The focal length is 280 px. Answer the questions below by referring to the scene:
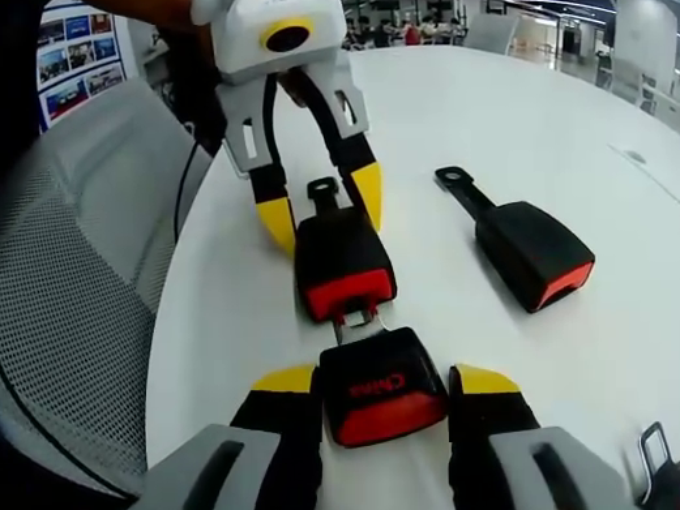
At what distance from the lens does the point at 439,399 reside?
0.305 feet

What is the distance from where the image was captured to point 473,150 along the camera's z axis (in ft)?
0.872

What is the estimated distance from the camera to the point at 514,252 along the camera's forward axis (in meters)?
0.129

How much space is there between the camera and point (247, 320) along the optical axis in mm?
165

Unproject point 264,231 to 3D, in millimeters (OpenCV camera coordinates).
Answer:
(-63, -19, 224)

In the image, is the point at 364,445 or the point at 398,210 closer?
the point at 364,445

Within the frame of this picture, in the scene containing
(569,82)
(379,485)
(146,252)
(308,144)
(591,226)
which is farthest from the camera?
(569,82)

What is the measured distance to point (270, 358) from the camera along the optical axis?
144 millimetres

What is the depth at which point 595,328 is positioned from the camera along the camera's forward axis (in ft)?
0.350

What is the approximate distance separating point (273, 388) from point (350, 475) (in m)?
0.057

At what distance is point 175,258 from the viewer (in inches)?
8.87

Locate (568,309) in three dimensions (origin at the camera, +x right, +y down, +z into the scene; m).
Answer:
(0.135, 0.034, 0.121)

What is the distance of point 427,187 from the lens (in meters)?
0.229

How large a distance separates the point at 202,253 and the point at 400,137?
0.255 m

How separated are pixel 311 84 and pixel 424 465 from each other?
0.215m

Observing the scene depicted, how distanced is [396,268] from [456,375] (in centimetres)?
8.8

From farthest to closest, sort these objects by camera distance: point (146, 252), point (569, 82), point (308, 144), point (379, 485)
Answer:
point (569, 82)
point (308, 144)
point (146, 252)
point (379, 485)

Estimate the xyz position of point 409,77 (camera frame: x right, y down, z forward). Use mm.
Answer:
(157, -437, 563)

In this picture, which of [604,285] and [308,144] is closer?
[604,285]

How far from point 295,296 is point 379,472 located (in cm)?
11.3

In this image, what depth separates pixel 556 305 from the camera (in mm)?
126

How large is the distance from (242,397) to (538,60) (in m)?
6.221

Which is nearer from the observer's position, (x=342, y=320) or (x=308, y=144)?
(x=342, y=320)
